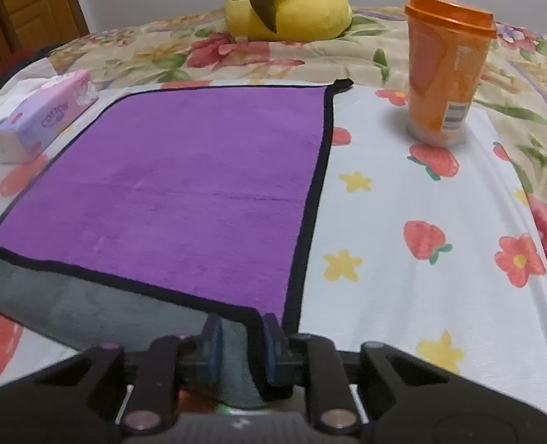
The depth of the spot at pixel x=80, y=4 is 1.41 m.
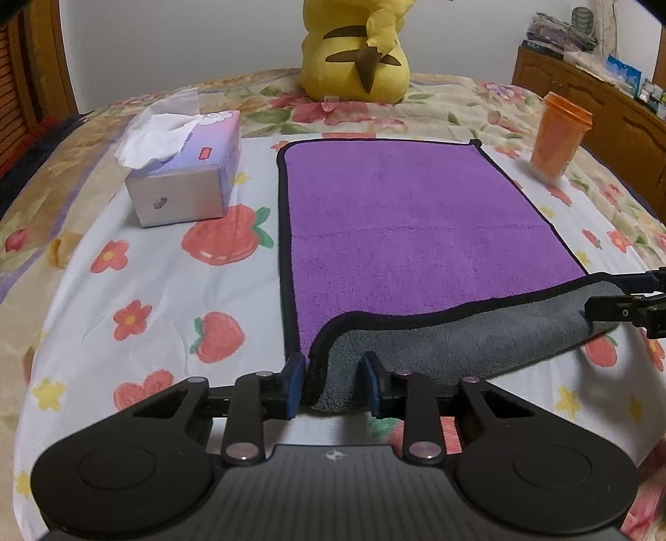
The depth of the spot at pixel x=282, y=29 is 1.10 m.
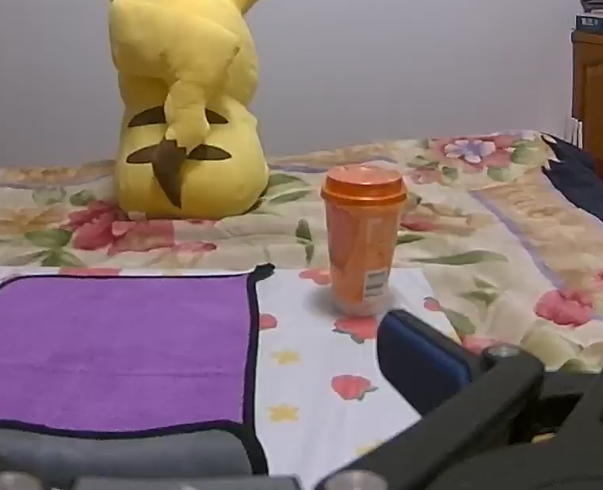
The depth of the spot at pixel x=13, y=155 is 1.86 m.
